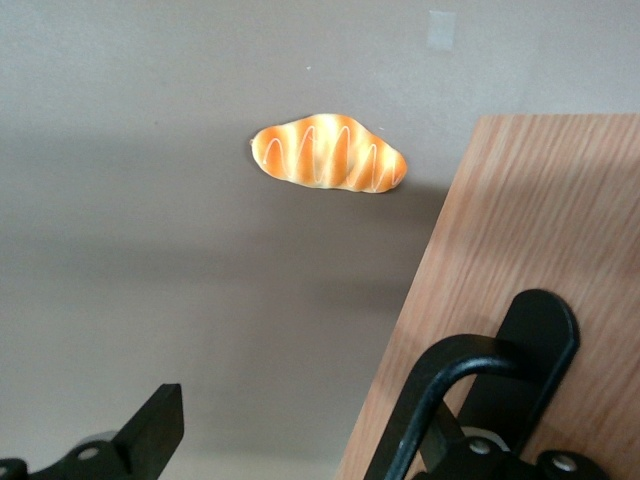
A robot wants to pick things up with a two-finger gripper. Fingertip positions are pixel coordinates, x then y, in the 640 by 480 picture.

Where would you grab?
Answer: [[325, 196], [338, 101]]

